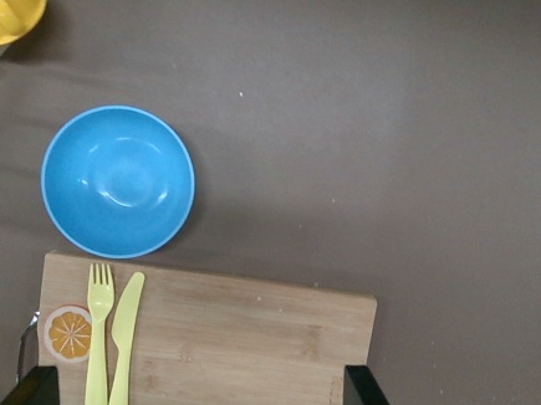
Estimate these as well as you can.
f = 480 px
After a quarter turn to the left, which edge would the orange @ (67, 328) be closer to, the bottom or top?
bottom
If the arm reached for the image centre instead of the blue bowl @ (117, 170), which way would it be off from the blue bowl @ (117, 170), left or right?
right
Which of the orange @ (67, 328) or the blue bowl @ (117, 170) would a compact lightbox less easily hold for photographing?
the blue bowl
